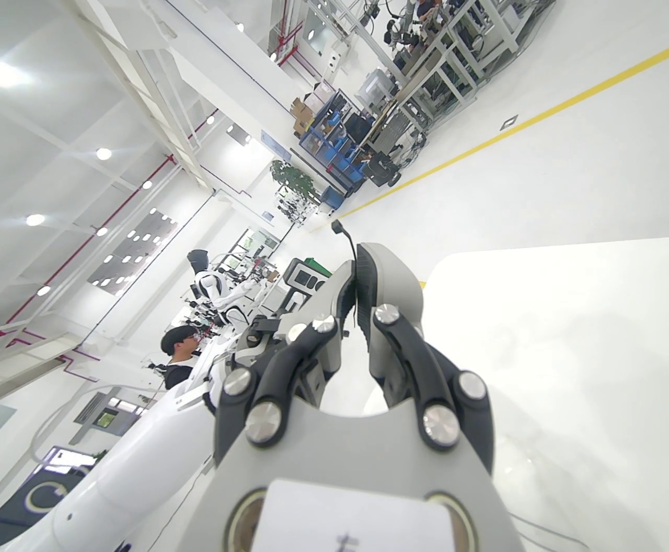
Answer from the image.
Of point <529, 478> and point <315, 251>, the one with the larger depth is point <315, 251>.
From the viewpoint of this photo, point <433, 170> is 2.66 m away.
From the camera, point <228, 236> is more distant than point <348, 358> by 4.49 m.
